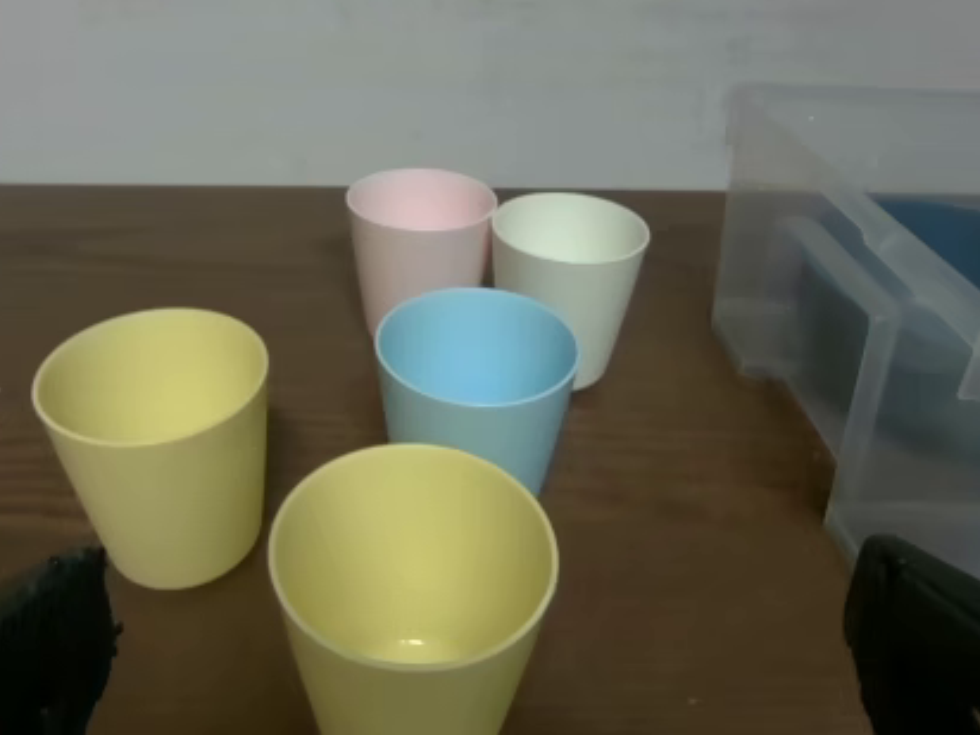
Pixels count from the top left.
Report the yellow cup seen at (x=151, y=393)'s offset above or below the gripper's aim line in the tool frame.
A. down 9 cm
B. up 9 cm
A
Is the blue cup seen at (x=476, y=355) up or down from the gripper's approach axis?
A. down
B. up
A
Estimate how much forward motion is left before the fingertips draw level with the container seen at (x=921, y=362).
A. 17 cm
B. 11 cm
A
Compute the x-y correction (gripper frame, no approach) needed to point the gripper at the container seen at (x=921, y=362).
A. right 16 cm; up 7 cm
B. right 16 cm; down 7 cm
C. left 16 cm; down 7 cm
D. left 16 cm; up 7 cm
B
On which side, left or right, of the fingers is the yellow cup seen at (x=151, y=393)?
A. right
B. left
B
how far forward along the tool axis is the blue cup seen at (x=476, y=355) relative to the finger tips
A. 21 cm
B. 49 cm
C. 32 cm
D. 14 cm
A
